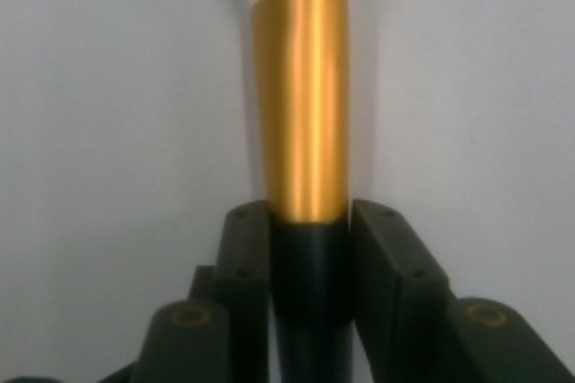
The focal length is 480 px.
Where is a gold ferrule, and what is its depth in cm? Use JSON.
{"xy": [301, 14], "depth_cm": 8.3}
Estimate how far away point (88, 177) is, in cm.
11.5
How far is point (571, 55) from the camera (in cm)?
11.4
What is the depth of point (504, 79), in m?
0.114
